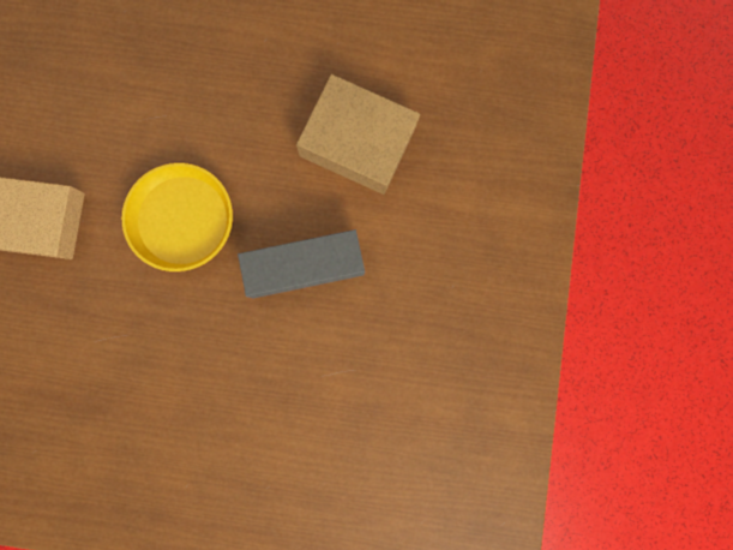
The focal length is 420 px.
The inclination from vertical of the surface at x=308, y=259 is 90°.
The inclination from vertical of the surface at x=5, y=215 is 90°.
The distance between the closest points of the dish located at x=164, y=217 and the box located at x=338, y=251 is 0.021 m.
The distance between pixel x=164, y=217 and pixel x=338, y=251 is 0.180 m.
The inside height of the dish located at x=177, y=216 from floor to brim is 0.013 m.
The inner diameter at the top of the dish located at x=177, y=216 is 0.101 m.
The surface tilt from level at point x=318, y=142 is 0°.
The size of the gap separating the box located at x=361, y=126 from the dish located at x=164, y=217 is 0.081 m.
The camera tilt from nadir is 7°.
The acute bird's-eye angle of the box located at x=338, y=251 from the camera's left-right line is 12°.
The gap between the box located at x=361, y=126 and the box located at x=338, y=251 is 0.051 m.
